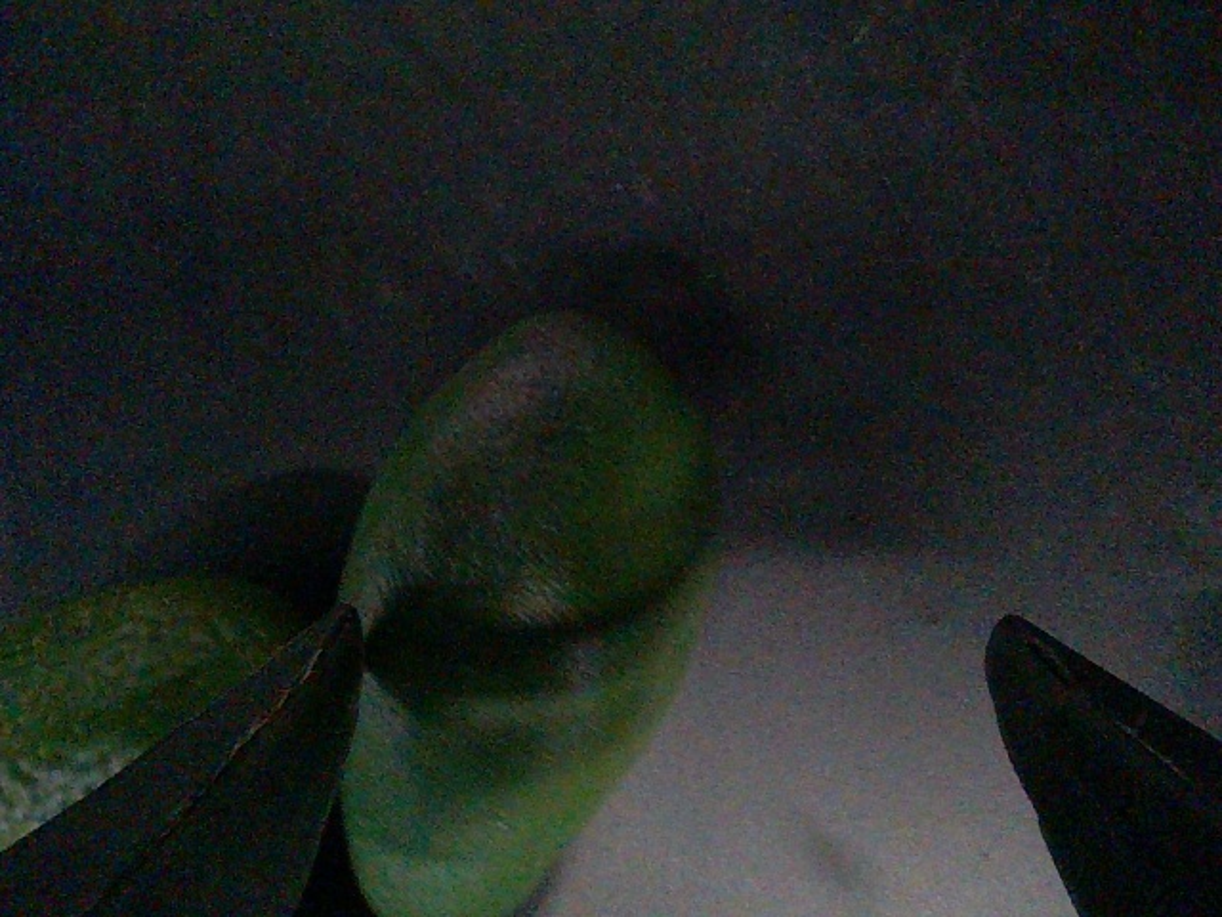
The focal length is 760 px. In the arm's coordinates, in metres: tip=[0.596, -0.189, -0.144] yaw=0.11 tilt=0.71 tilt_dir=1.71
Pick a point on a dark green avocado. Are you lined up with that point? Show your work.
Dark green avocado: pixel (518, 612)
Going straight down, the gripper lands at: (668, 636)
Error right in the image ~ -0.020 m
Error up in the image ~ 0.003 m
Image right, in the arm's axes = (cos(yaw), sin(yaw)) = (cos(0.11), sin(0.11)) = (0.994, 0.110)
Image up, in the arm's axes = (-sin(yaw), cos(yaw)) = (-0.110, 0.994)
Move = error right * image right + error up * image up = -0.020 * (0.994, 0.110) + 0.003 * (-0.110, 0.994) = (-0.020, 0.001) m
Target = tip + move = (0.596, -0.189) + (-0.020, 0.001) = (0.576, -0.188) m
Distance to move = sqrt((-0.020)**2 + 0.001**2) = 0.02002 m
Lined up (within 0.02 m)? 0.02002 >= 0.02, so no
